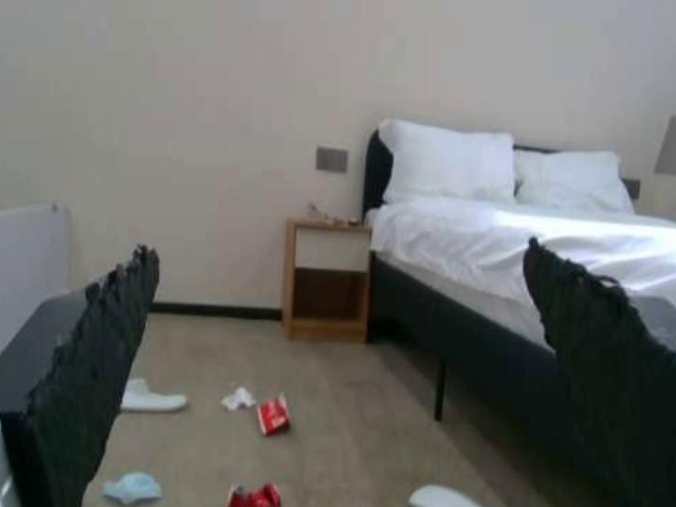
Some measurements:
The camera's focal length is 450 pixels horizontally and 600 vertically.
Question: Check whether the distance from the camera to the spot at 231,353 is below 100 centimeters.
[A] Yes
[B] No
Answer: B

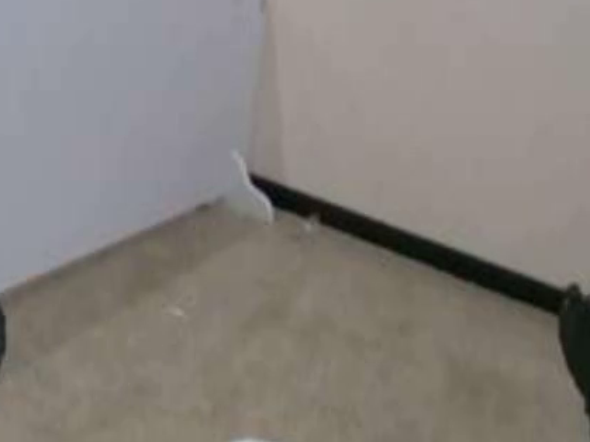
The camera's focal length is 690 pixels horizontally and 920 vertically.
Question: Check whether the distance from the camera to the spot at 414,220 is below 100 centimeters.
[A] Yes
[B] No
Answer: B

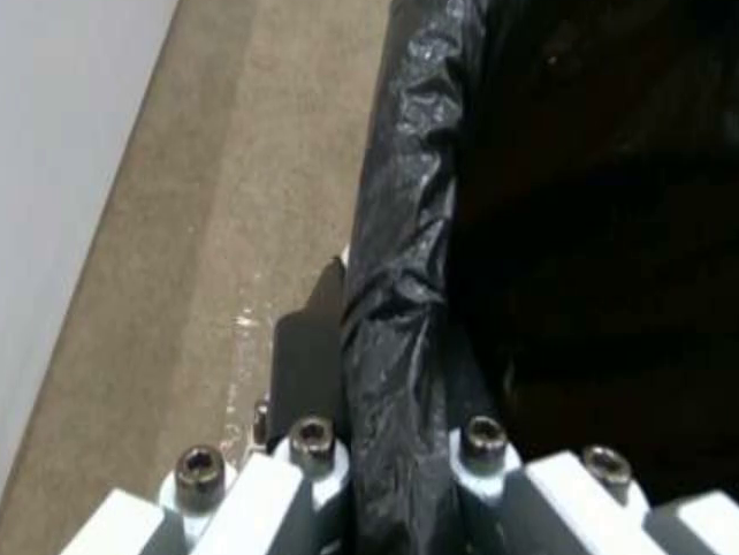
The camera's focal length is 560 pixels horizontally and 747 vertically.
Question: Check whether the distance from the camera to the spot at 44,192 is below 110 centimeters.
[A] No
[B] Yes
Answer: B

